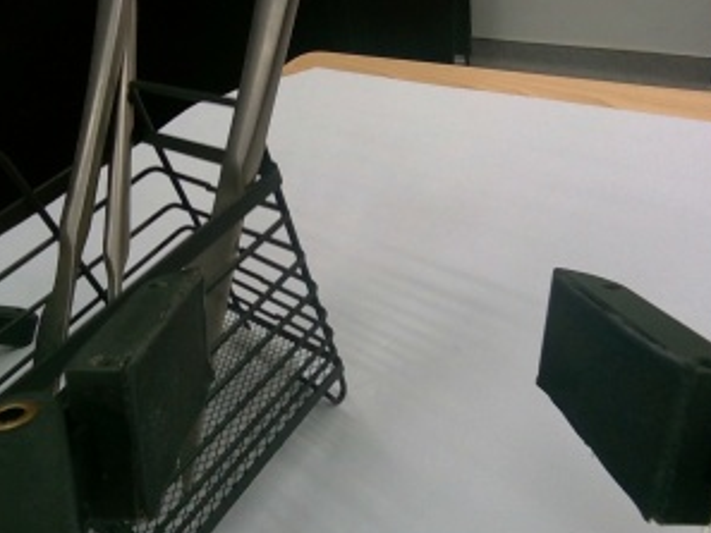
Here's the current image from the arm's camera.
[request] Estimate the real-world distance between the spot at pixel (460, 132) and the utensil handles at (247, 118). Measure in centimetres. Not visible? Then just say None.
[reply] 28.3 centimeters.
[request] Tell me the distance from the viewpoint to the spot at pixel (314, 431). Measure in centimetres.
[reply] 23.7 centimeters.
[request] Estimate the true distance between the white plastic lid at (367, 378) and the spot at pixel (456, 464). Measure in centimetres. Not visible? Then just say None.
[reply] None
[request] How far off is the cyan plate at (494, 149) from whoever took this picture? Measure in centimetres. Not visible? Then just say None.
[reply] None
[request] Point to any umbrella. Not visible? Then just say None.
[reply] None
